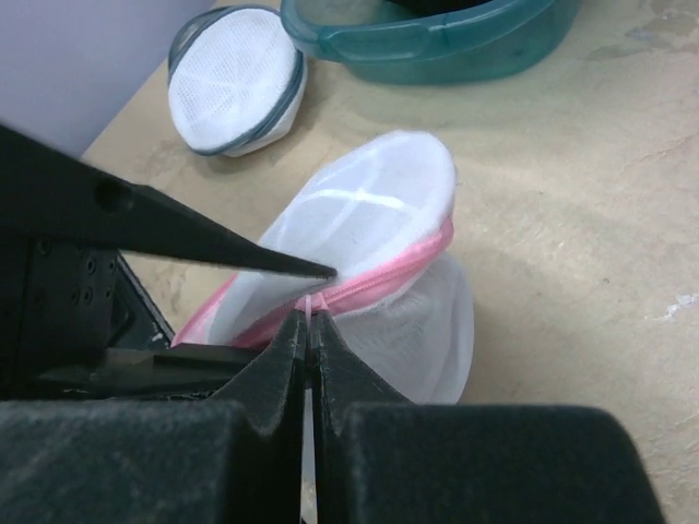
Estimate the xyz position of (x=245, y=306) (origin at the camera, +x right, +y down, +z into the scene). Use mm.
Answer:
(-36, 15, 161)

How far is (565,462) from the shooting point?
3.2 centimetres

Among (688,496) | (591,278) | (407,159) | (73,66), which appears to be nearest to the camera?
(407,159)

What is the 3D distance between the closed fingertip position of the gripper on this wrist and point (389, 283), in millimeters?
31

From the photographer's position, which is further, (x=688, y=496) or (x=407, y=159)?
(x=688, y=496)

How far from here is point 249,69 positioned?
0.47 meters

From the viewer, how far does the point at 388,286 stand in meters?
0.16

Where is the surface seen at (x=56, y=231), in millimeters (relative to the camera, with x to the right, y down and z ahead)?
(-60, -6, 93)

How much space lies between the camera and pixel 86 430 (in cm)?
3.1

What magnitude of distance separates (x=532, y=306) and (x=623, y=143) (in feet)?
0.40

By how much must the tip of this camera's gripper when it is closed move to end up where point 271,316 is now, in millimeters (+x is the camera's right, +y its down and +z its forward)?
(-13, 0, 8)

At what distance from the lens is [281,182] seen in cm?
43.4

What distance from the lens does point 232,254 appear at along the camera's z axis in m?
0.13

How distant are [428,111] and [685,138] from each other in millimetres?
174

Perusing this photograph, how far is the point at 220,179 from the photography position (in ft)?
1.56

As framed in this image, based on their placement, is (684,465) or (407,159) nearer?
(407,159)

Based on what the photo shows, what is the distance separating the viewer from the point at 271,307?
0.519 feet

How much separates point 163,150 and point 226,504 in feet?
1.91

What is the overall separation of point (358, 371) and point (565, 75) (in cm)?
33.7

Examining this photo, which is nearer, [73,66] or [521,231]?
[521,231]

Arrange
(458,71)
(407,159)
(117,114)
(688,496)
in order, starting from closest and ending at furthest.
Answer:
(407,159) < (688,496) < (458,71) < (117,114)

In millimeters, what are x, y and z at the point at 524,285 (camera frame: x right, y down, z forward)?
(106, 14, 296)

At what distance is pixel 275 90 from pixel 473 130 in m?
0.18

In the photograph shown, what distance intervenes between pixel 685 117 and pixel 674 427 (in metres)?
0.18

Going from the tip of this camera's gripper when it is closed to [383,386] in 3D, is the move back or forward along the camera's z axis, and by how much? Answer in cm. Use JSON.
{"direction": "back", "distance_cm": 6.3}

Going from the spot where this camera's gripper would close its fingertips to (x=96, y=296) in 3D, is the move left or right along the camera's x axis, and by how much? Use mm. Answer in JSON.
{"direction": "left", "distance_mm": 72}

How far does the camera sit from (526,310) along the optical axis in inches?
11.38
